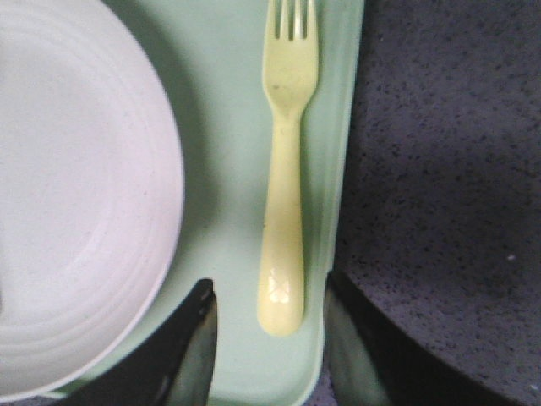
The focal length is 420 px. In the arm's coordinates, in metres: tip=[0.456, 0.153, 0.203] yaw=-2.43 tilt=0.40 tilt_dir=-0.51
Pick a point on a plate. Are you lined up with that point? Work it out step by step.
Plate: at (77, 194)
Spot straight below the gripper: (300, 265)
Offset right in the image ≈ -0.105 m
Offset up in the image ≈ 0.035 m
Image right, in the arm's axes = (cos(yaw), sin(yaw)) = (cos(-2.43), sin(-2.43)) = (-0.757, -0.653)
Image up, in the arm's axes = (-sin(yaw), cos(yaw)) = (0.653, -0.757)
Move = offset right * image right + offset up * image up = -0.105 * (-0.757, -0.653) + 0.035 * (0.653, -0.757) = (0.102, 0.042) m
New position = tip + move = (0.456, 0.153) + (0.102, 0.042) = (0.558, 0.195) m
Distance to move = sqrt(0.102^2 + 0.042^2) = 0.110 m
Lined up (within 0.02 m)? 0.110 >= 0.02, so no
